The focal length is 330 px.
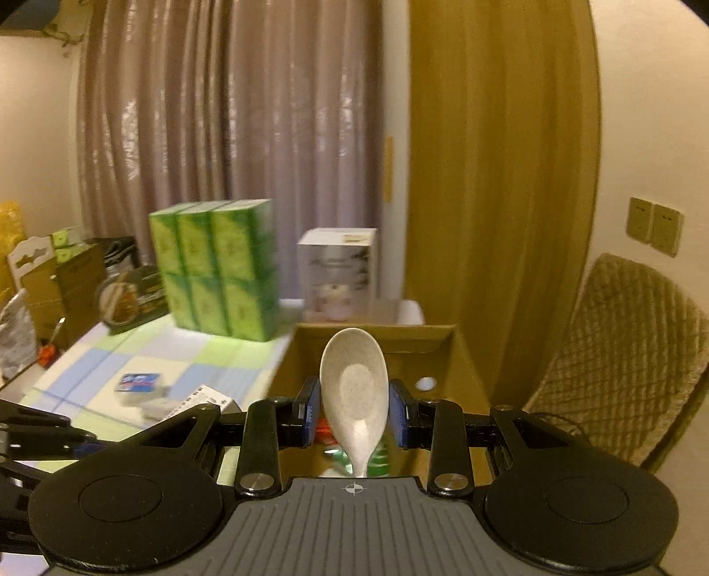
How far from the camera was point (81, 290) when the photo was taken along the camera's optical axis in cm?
106.3

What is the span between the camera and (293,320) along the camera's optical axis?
703 mm

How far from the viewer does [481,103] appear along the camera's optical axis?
57.8 cm

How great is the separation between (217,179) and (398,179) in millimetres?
959

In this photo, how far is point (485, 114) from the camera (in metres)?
0.589

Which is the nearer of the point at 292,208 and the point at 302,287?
the point at 302,287

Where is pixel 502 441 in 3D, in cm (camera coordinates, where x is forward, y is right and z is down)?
(7.1, 3.7, 3.4)

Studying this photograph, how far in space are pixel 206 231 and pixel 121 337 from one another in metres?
0.340

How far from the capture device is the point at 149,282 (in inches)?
26.65

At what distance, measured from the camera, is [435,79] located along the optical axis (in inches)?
22.22

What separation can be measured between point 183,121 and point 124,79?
22.97 inches

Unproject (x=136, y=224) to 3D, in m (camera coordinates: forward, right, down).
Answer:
(1.516, -1.198, -0.453)

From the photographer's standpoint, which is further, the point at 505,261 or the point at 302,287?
the point at 505,261

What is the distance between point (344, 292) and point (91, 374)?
1.767 feet

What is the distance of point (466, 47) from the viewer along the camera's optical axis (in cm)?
52.2

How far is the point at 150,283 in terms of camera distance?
679 mm

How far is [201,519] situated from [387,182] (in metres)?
1.091

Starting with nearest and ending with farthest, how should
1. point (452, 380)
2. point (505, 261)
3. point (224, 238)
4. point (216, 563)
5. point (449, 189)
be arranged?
point (216, 563)
point (452, 380)
point (224, 238)
point (449, 189)
point (505, 261)

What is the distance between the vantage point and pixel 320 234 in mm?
632

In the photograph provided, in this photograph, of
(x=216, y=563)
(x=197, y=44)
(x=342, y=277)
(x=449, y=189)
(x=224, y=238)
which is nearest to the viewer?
(x=216, y=563)

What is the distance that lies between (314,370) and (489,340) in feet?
1.841

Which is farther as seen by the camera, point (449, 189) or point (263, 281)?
point (449, 189)

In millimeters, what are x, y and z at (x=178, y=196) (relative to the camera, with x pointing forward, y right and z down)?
(1461, -889, -559)
